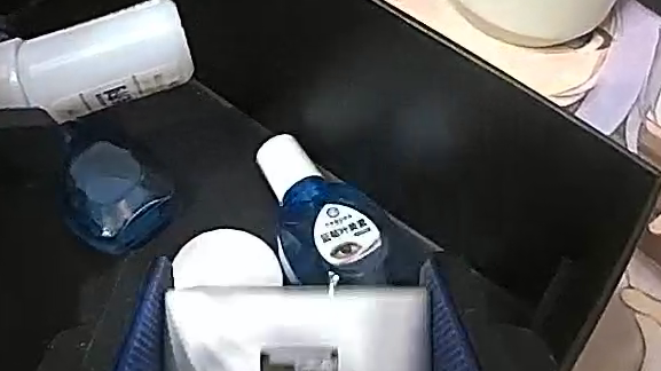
[request] Suppose the image were accidentally flipped horizontally. Would the white cap near (227, 259) then show up to the left or right of the blue eye-drop bottle near (336, 230)?
[reply] Right
[request] Looking at this photo, which side of the blue eye-drop bottle near (336, 230) holds the white cap near (227, 259), right or left?
[reply] Left
